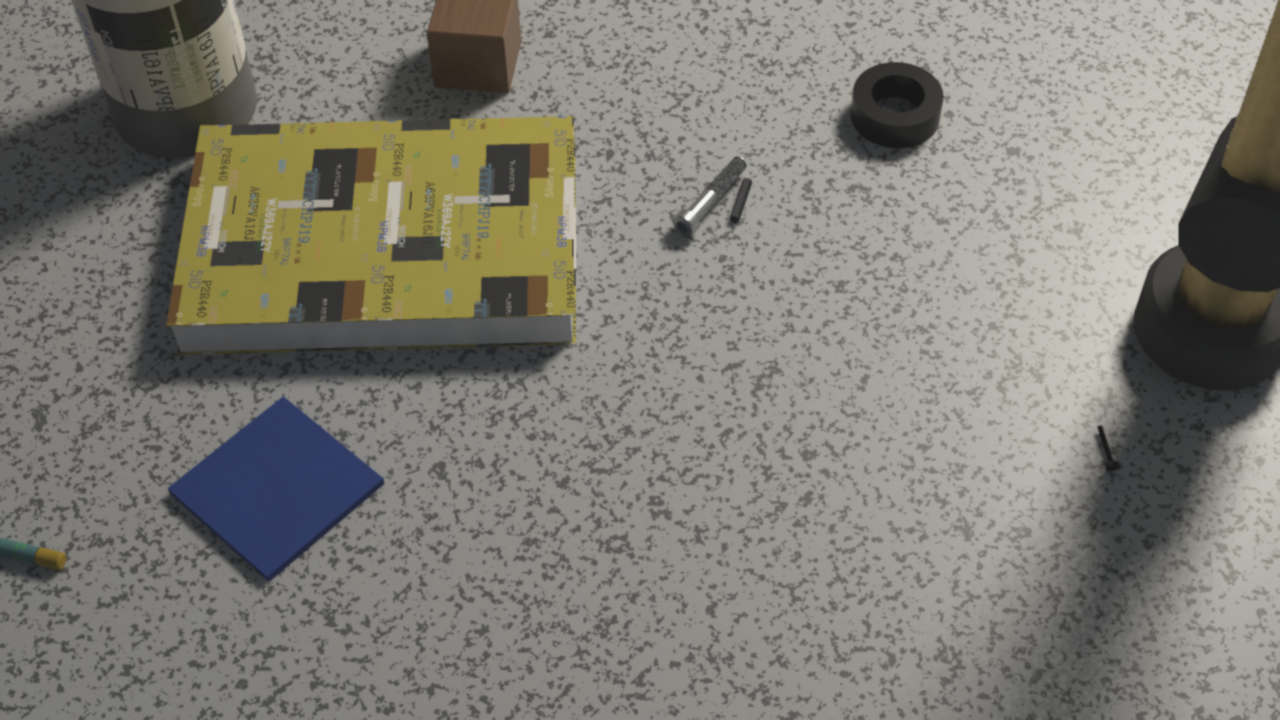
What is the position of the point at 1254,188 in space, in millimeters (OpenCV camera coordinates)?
(296, -83, 871)

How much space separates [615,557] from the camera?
91.4 cm

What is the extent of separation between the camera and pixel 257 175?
1.039 metres

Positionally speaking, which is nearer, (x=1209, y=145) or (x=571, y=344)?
(x=571, y=344)

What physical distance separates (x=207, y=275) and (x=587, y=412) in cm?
22.4

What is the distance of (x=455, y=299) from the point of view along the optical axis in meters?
0.982

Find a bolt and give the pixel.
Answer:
[1110,463]

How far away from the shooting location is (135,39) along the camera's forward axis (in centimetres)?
100.9

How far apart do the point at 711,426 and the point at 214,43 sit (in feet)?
1.193

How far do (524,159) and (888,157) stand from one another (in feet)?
0.714

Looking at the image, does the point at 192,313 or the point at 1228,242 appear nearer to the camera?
the point at 1228,242

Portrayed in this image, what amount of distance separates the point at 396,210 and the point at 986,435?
350 millimetres

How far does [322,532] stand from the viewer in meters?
0.921

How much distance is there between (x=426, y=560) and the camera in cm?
91.4

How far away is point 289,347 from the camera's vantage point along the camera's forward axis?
99.5 centimetres

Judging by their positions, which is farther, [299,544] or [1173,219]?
[1173,219]

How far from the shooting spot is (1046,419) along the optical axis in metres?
0.962

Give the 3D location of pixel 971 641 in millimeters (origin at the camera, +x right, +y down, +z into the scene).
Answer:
(162, 138, 883)
